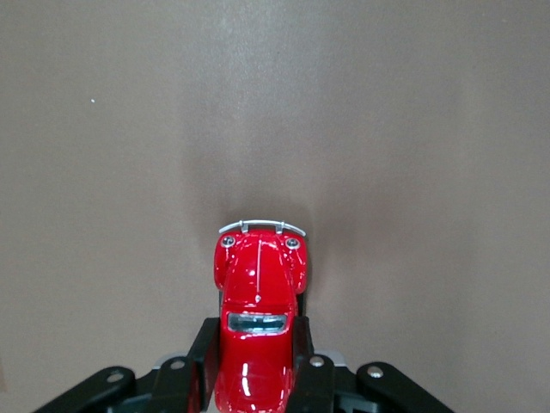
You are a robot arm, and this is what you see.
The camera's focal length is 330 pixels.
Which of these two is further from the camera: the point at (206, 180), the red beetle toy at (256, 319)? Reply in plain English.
In terms of distance to the camera, between the point at (206, 180) and the red beetle toy at (256, 319) the larger belongs to the point at (206, 180).

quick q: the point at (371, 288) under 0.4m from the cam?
yep

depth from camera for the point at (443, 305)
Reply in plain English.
Seen from the camera, the point at (443, 305) lies at a depth of 0.176m.

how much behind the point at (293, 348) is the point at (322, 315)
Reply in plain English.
With the point at (293, 348) set to zero depth, the point at (322, 315) sits at 0.044m.

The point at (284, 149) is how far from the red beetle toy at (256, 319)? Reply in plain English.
The distance from the red beetle toy at (256, 319) to the point at (284, 149) is 0.083m.

